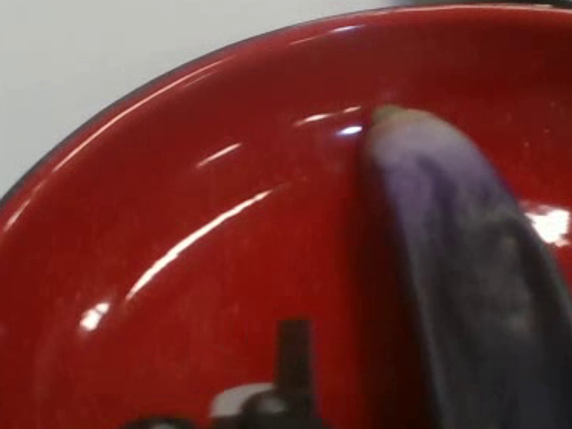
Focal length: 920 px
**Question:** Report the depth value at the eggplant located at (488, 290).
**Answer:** 200 mm, roughly.

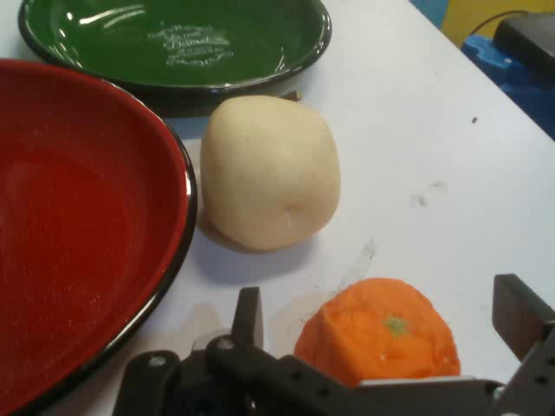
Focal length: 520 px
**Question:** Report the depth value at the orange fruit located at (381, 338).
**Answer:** 186 mm, roughly.

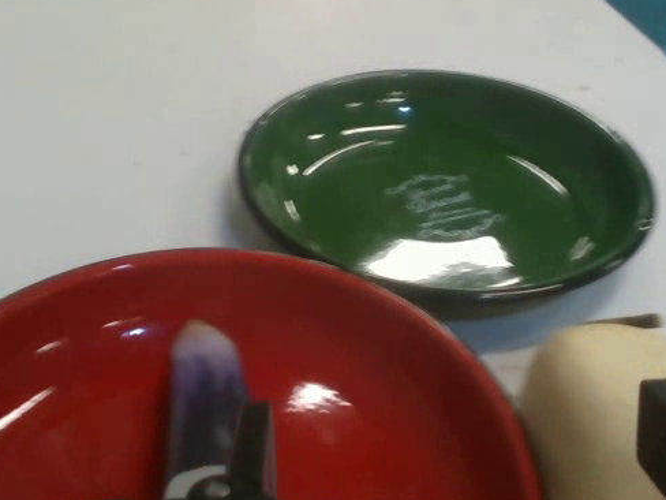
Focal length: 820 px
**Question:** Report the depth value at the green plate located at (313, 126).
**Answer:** 506 mm, roughly.

